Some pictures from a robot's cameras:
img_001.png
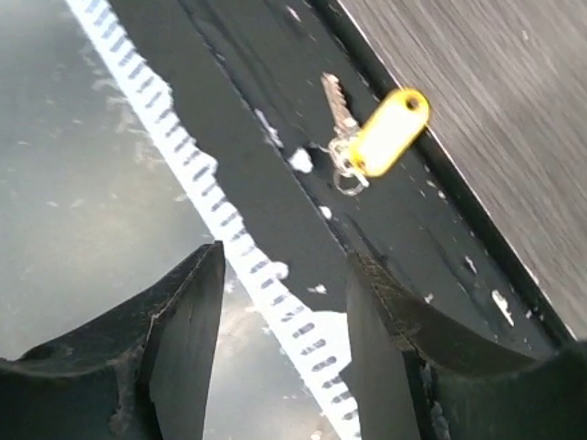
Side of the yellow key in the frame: right.
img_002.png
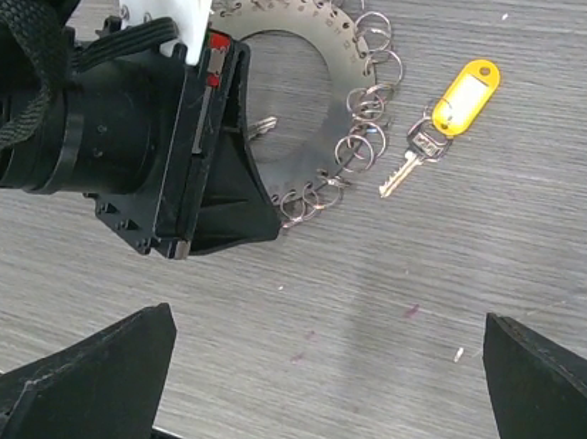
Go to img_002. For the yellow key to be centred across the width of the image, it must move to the left.
